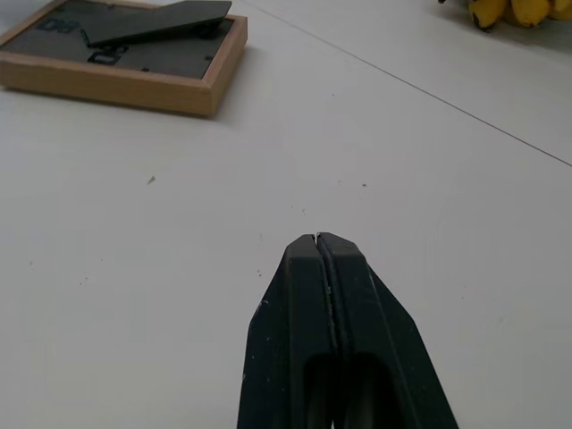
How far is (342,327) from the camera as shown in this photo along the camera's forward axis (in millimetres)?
61

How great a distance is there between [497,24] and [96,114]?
458mm

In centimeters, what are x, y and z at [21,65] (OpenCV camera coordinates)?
(-19.1, -10.7, 25.0)

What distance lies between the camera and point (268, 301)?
7.0 cm

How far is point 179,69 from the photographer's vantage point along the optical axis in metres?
0.259

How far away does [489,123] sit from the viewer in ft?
0.966

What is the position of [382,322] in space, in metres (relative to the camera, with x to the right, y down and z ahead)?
(0.017, 0.019, 0.062)

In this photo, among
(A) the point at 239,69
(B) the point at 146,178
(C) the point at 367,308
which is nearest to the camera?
(C) the point at 367,308

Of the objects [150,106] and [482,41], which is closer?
[150,106]

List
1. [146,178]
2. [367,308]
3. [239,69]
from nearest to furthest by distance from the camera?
1. [367,308]
2. [146,178]
3. [239,69]

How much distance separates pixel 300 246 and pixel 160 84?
0.213 metres

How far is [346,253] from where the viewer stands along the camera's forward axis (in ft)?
0.246

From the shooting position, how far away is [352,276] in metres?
0.070

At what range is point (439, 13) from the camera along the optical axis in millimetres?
426

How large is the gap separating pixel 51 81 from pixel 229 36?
14.2 cm

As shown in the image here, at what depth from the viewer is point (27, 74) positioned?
254mm

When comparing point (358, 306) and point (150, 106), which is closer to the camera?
point (358, 306)

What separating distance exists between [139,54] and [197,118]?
72mm

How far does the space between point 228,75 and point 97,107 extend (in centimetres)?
10.2

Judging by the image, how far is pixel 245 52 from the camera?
1.063ft

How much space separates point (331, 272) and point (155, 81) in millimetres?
228

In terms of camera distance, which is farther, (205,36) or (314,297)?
(205,36)

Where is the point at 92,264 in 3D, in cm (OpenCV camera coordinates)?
(-9.9, 2.6, 18.0)
